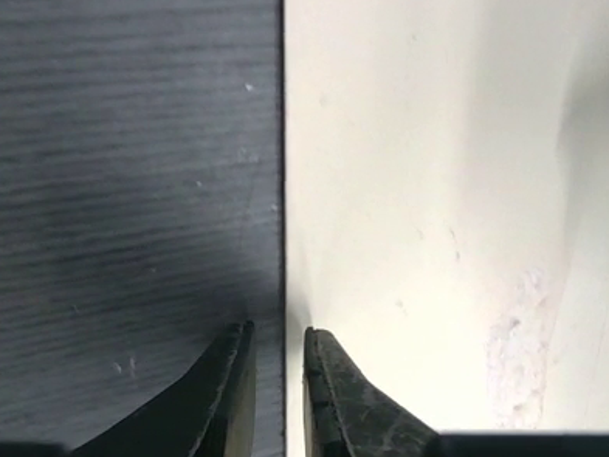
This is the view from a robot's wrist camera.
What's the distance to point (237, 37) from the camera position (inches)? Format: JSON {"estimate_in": 5.0}
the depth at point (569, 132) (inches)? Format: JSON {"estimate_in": 6.8}
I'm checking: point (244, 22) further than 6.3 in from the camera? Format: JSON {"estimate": false}
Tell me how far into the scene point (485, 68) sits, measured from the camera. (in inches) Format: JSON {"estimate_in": 6.1}
